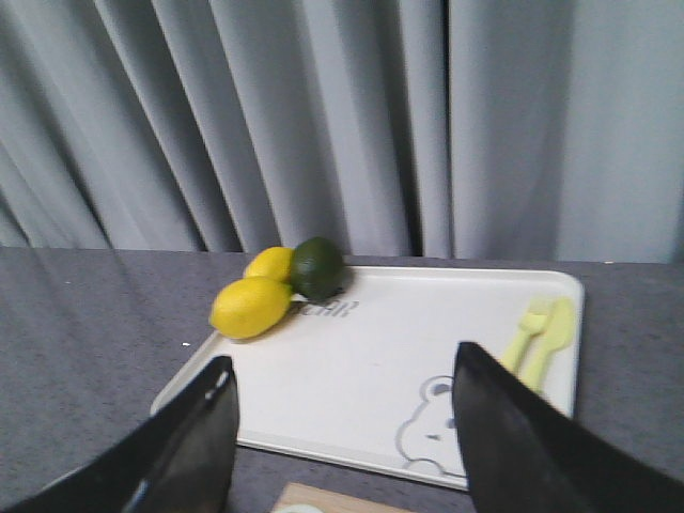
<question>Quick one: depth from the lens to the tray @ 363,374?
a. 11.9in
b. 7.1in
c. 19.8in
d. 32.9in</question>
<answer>c. 19.8in</answer>
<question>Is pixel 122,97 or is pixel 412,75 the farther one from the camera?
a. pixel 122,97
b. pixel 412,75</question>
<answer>a. pixel 122,97</answer>
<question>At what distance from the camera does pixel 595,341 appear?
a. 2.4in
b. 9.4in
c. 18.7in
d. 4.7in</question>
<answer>c. 18.7in</answer>
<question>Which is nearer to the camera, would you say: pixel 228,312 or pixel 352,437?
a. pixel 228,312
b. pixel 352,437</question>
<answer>b. pixel 352,437</answer>
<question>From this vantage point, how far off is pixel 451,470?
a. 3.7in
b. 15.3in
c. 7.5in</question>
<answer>b. 15.3in</answer>
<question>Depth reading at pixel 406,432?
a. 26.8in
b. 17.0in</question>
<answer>b. 17.0in</answer>
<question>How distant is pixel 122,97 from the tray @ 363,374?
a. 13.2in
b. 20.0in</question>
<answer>b. 20.0in</answer>
